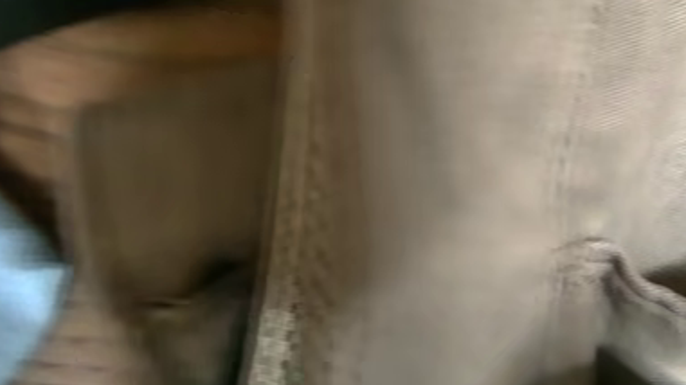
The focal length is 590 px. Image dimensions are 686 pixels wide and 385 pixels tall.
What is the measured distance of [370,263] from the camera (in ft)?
0.33

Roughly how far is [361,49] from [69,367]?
0.07 metres

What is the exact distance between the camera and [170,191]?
0.318 feet

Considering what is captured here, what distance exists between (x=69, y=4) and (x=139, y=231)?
35mm

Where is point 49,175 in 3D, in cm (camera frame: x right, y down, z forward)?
(-4.4, -0.3, 9.6)

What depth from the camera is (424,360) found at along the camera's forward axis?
10.2cm

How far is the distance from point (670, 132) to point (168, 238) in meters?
0.09

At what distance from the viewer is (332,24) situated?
93 mm

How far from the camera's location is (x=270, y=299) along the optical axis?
0.318 feet

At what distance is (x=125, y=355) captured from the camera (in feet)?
0.33

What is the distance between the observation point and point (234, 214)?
0.10 m

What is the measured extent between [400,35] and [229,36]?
2.7 centimetres

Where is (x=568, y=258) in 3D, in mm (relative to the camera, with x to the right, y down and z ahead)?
(41, 12, 103)

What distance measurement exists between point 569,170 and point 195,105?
64 mm

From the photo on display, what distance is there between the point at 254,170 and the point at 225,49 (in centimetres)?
1.9

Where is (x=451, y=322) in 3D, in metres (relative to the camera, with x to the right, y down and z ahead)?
(0.019, 0.023, 0.102)

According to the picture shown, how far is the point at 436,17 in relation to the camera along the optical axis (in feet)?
0.31

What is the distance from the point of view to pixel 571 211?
0.10m
